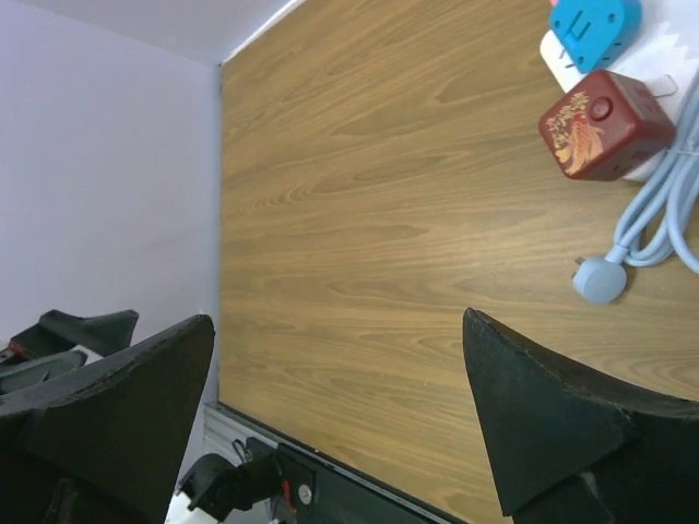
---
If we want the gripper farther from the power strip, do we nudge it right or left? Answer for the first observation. Left.
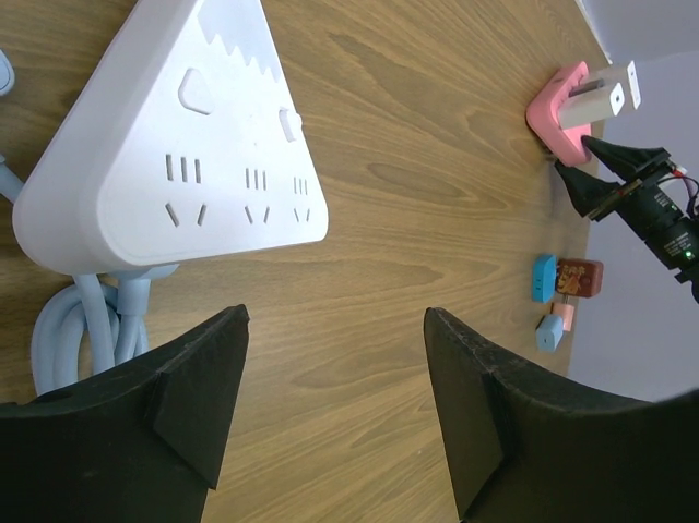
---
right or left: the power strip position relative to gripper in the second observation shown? Left.
